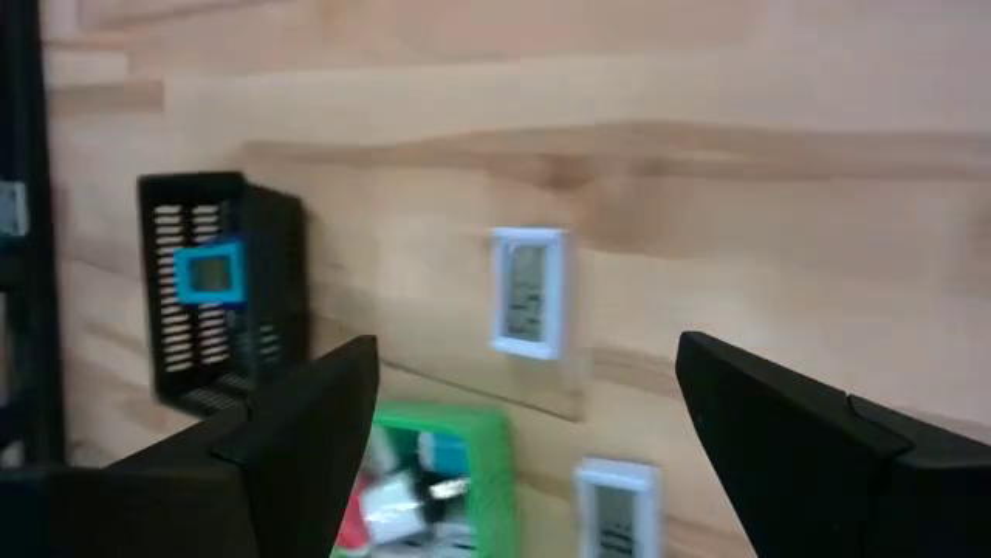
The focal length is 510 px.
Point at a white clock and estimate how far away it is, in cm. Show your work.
Position in the image: (528, 250)
Opposite edges: (527, 357), (530, 228)
Apparent span = sqrt((530 - 527)^2 + (357 - 228)^2) = 129 px
Actual span: about 6.4 cm
Depth = focal length * actual span / apparent span = 510 * 6.4 / 129 = 25.3 cm
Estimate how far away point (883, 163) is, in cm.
19.1
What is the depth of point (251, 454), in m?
0.06
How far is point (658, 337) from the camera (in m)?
0.24
